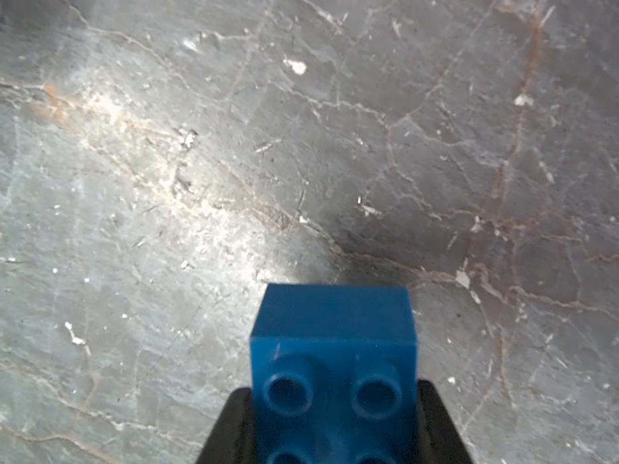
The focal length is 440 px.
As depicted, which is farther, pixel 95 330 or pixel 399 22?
pixel 95 330

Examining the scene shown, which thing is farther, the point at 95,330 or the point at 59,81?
the point at 95,330

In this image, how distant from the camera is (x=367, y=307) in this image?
0.317 ft

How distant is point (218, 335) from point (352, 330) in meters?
0.06

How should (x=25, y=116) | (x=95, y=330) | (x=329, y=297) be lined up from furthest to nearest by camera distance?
(x=95, y=330) > (x=25, y=116) > (x=329, y=297)

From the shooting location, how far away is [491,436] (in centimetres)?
14.4

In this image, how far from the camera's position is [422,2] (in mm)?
101

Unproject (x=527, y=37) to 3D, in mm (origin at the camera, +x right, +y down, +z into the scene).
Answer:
(54, -45, 102)

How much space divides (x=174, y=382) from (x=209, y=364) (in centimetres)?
1.3

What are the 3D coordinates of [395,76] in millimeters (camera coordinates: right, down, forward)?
(22, -37, 108)

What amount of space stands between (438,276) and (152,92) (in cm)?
9.1

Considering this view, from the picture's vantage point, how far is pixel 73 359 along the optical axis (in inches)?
5.83

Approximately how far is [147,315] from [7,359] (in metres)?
0.05

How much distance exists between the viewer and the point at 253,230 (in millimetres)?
127

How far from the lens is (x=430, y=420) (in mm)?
84

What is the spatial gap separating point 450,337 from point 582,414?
4.8 cm

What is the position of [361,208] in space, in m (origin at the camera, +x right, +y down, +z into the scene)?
(0.014, -0.007, 0.122)

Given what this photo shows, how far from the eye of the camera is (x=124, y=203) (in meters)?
0.13

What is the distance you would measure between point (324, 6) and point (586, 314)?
0.355 ft

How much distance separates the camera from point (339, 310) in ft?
0.31

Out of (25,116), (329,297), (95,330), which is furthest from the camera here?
(95,330)

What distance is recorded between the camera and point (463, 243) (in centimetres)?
12.2

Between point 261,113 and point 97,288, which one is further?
point 97,288
